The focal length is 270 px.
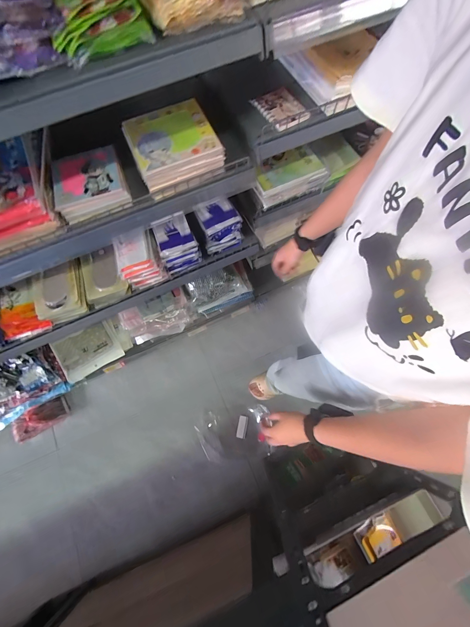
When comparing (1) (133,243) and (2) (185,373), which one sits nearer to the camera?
(1) (133,243)

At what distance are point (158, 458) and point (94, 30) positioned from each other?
4.535 ft

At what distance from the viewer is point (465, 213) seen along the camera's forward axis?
0.555 ft

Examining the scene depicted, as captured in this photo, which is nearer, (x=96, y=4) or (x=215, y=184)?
(x=96, y=4)

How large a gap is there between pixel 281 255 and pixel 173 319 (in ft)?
1.951

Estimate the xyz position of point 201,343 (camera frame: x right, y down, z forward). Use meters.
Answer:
(-0.170, 0.156, 1.386)

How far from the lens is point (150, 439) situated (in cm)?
127.6

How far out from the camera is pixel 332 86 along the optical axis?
0.577 meters

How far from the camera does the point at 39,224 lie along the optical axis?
53.8 centimetres

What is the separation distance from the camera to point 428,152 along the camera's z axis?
201 millimetres

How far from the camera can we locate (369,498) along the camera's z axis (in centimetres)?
58.9

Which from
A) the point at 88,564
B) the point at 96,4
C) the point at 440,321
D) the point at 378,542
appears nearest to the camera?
the point at 440,321

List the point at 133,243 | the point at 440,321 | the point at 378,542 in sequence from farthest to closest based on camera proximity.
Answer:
the point at 133,243 → the point at 378,542 → the point at 440,321

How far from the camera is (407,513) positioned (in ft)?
1.785

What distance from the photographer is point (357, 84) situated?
0.289 metres

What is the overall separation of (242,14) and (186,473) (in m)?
1.428

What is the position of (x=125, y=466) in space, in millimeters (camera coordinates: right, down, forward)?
(-499, 696, 1231)

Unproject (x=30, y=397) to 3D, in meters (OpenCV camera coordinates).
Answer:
(-0.749, 0.307, 0.993)

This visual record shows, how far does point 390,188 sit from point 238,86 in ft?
1.793

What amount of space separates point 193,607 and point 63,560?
2.465 feet

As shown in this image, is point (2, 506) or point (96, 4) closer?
point (96, 4)

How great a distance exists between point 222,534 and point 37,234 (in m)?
1.128

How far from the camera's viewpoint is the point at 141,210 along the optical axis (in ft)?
1.969
